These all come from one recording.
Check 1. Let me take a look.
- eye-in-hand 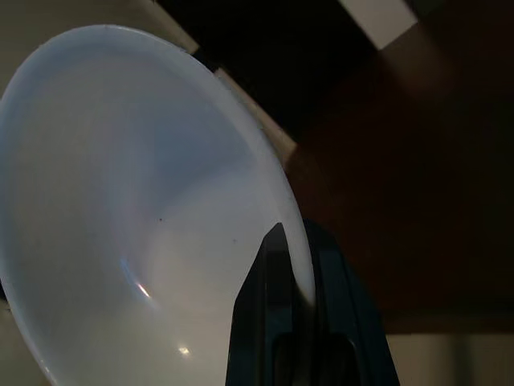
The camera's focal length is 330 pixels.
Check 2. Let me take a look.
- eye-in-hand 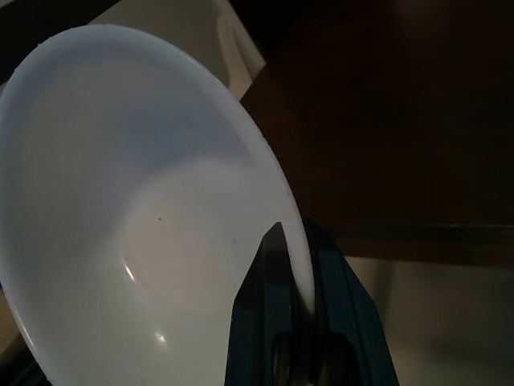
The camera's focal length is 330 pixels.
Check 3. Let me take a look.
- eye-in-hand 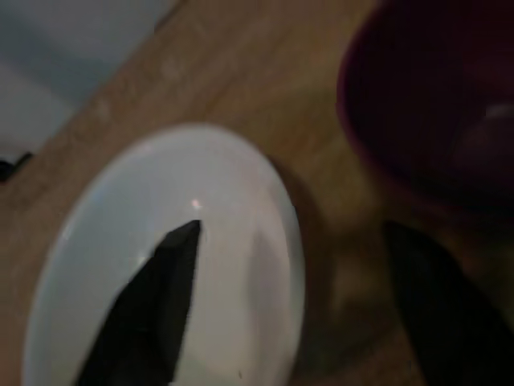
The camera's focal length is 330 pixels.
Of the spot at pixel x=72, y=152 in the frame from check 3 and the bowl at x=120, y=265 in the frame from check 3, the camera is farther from the spot at pixel x=72, y=152 in the frame from check 3.
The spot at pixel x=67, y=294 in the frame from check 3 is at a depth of 17.5cm.
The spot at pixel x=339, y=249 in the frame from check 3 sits 14.6cm from the camera.
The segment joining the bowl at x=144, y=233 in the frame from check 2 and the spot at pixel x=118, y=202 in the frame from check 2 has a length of 1.8cm.
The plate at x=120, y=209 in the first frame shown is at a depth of 15.0cm.
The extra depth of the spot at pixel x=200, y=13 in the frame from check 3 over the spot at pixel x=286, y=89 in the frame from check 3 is 11.4cm.
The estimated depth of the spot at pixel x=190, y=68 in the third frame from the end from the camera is 7.4cm.
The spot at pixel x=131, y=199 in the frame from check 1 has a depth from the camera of 14.8cm.
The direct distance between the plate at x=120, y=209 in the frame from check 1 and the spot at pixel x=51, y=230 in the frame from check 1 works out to 3.0cm.
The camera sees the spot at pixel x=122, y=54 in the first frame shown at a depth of 9.1cm.
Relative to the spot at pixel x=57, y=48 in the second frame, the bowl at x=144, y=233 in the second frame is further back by 5.3cm.
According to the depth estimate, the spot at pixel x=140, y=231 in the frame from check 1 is 15.0cm from the camera.
